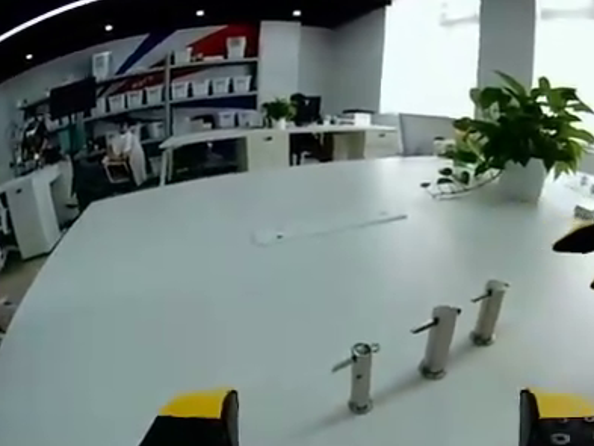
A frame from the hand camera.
Okay, how far behind the surface at (334, 346) does the surface at (219, 102) sit, in meters? 4.74 metres.
What's the distance to the surface at (165, 301) from the camera position, in meters? 0.37 metres.
closer one? the surface at (284, 156) / the surface at (584, 23) The surface at (584, 23).
Tell which is farther away: the surface at (413, 15) or the surface at (537, 309). The surface at (413, 15).
